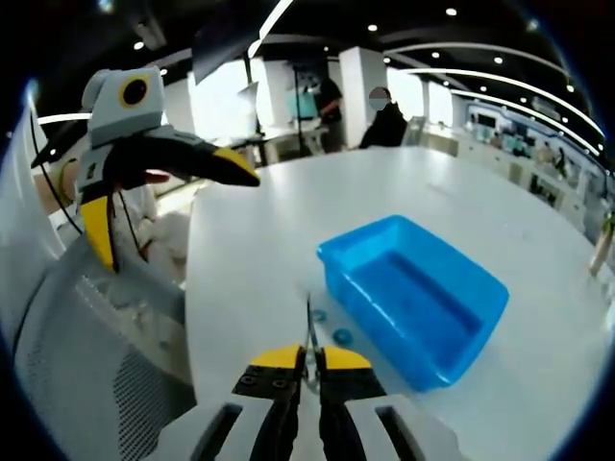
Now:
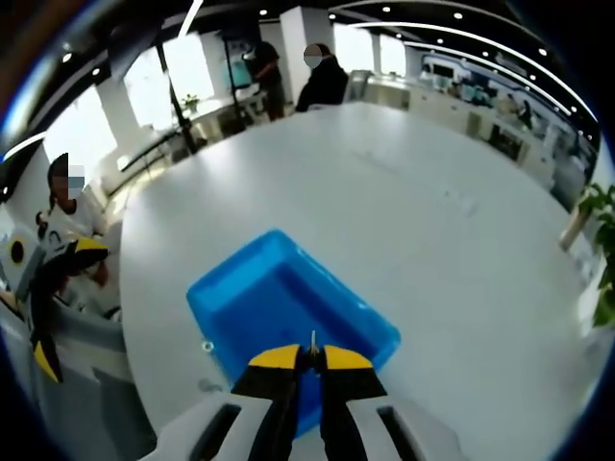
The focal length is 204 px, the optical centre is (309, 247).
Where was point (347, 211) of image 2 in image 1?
[435, 224]
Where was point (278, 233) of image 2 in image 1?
[399, 217]
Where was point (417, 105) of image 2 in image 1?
[465, 155]
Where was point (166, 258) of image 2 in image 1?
[256, 237]
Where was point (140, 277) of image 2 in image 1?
[219, 248]
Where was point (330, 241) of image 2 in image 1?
hidden
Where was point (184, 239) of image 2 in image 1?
[277, 224]
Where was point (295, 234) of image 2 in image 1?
hidden
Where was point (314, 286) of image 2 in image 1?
[429, 267]
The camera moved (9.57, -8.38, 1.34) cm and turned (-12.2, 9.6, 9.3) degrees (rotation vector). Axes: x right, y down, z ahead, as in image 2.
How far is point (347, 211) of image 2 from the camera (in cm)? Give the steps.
In image 1: (435, 224)
Lens distortion: too large to triangulate
Depth by eye: about 30.9 cm
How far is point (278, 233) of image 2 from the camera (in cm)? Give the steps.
In image 1: (399, 217)
Lens distortion: too large to triangulate
Depth by eye: about 21.6 cm
